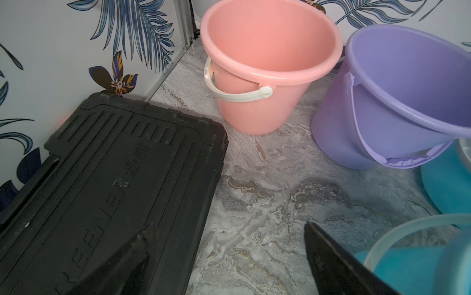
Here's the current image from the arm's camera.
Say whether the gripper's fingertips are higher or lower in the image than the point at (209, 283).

higher

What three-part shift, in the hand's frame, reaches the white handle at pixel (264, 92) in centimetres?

4.0 cm right, then 4.6 cm up, then 14.9 cm forward

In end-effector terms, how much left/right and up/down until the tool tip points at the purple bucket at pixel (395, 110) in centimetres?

18.8 cm right, then 3.3 cm up

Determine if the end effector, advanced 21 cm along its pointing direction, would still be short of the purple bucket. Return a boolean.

false

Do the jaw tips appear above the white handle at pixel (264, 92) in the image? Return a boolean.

false

